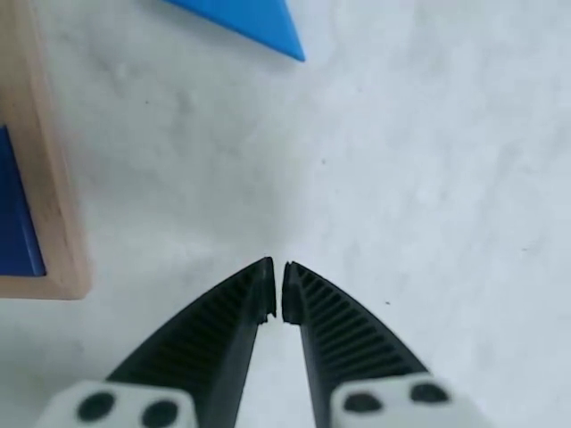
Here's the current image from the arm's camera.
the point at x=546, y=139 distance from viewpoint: 11.8 centimetres.
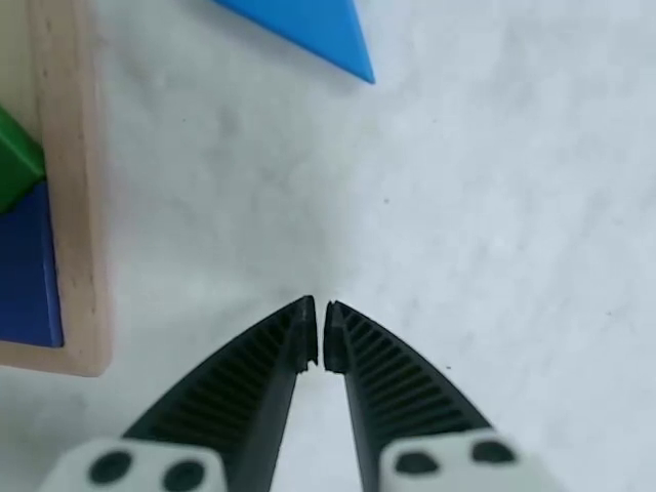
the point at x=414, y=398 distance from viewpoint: 9.0 centimetres.
